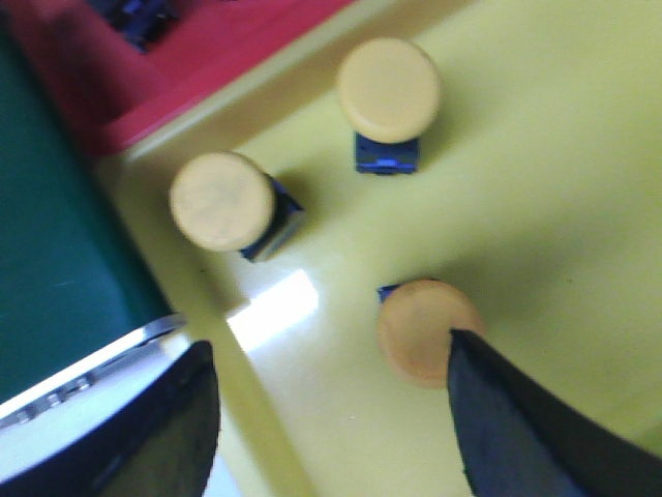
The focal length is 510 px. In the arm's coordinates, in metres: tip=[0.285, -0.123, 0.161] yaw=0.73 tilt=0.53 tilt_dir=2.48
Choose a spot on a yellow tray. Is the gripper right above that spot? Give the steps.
Yellow tray: at (530, 207)
Going straight down, the gripper lands at: (369, 346)
Error right in the image ≈ 0.083 m
Error up in the image ≈ 0.065 m
Image right, in the arm's axes = (cos(yaw), sin(yaw)) = (cos(0.73), sin(0.73)) = (0.745, 0.667)
Image up, in the arm's axes = (-sin(yaw), cos(yaw)) = (-0.667, 0.745)
Move = error right × image right + error up × image up = 0.083 × (0.745, 0.667) + 0.065 × (-0.667, 0.745) = (0.018, 0.104) m
Target = tip + move = (0.285, -0.123) + (0.018, 0.104) = (0.303, -0.019) m
Length of the move = √(0.018² + 0.104²) = 0.106 m
Lined up (within 0.02 m)? 0.106 ≥ 0.02, so no
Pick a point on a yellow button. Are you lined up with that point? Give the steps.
Yellow button: at (389, 83)
Going straight down, the gripper lands at: (369, 346)
Error right in the image ≈ 0.015 m
Error up in the image ≈ 0.096 m
Image right, in the arm's axes = (cos(yaw), sin(yaw)) = (cos(0.73), sin(0.73)) = (0.745, 0.667)
Image up, in the arm's axes = (-sin(yaw), cos(yaw)) = (-0.667, 0.745)
Move = error right × image right + error up × image up = 0.015 × (0.745, 0.667) + 0.096 × (-0.667, 0.745) = (-0.053, 0.082) m
Target = tip + move = (0.285, -0.123) + (-0.053, 0.082) = (0.232, -0.041) m
Length of the move = √((-0.053)² + 0.082²) = 0.098 m
Lined up (within 0.02 m)? 0.098 ≥ 0.02, so no
